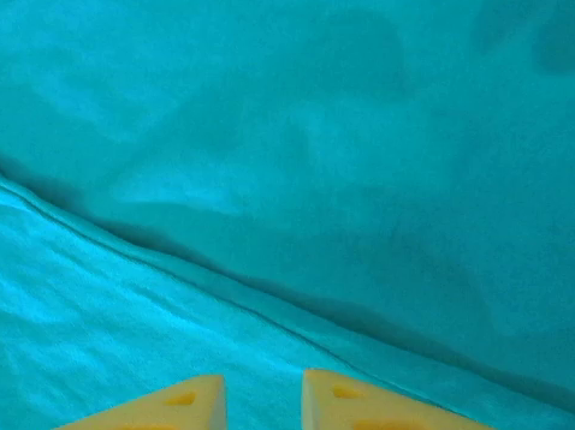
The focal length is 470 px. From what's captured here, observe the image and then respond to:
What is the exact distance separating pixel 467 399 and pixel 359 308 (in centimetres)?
3.5

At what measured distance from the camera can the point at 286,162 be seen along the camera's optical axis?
13.3 centimetres

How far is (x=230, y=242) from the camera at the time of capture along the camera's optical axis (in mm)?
141

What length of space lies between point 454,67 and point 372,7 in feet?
0.086

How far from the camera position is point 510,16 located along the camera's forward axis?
0.112 metres

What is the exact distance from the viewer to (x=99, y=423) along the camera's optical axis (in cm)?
6.9

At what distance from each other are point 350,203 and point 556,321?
0.056 m

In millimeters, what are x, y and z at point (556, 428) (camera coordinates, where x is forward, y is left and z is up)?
(114, -64, -51)

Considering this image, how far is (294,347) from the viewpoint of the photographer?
132 mm

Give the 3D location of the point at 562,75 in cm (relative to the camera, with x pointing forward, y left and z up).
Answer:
(11.0, -6.2, 3.2)

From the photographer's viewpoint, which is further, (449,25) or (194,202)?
(194,202)

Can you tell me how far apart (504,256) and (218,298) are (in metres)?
0.078

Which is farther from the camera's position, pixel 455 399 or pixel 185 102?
pixel 185 102

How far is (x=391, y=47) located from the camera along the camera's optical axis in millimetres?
122

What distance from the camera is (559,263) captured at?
112mm

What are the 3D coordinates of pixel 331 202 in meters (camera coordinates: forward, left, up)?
(0.130, -0.012, 0.003)

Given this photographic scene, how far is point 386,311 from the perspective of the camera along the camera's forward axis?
0.416ft

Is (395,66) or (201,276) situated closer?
(395,66)

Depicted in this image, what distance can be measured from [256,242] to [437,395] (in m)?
0.063

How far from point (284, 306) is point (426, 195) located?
50mm

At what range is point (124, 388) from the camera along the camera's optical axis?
157mm
